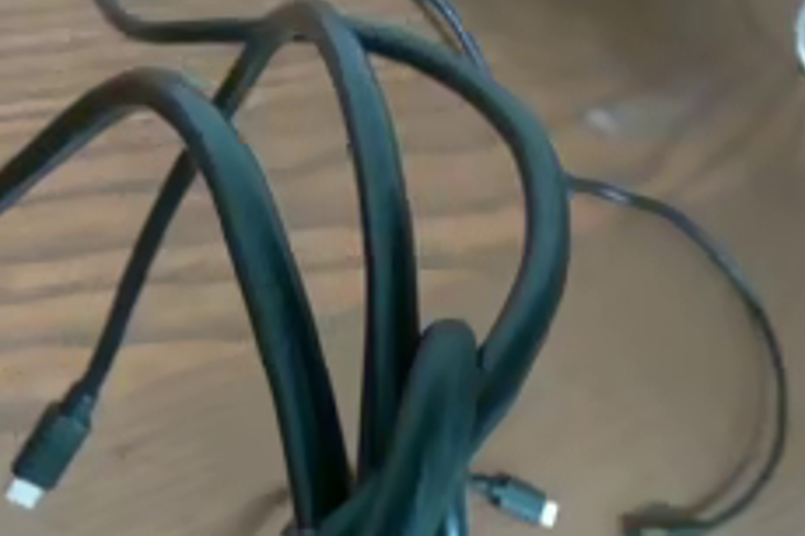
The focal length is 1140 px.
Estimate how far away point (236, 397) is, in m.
0.366
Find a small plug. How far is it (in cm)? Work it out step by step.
Pixel: (64, 422)
Edges: (14, 504), (82, 397)
Apparent size = √((82 − 14)² + (504 − 397)²) = 127 px
Real size ≈ 3.6 cm
Depth = focal length × real size ÷ apparent size = 1140 × 3.6 ÷ 127 = 32.3 cm
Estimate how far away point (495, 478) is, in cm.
42.0
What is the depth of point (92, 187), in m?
0.348
